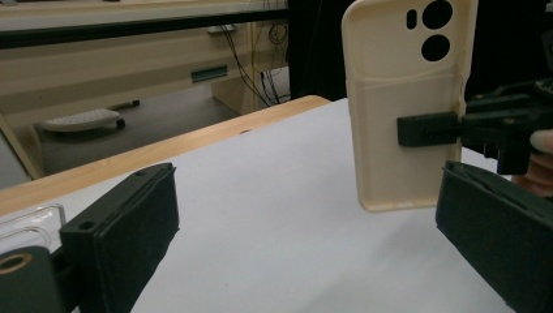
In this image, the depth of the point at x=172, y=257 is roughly 29.9cm.
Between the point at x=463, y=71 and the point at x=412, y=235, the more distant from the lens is the point at x=412, y=235.
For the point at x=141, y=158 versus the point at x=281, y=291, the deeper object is the point at x=141, y=158.
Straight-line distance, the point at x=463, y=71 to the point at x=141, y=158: 46.8cm.
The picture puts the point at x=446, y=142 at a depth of 20.8cm.
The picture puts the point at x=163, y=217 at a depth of 8.1cm.
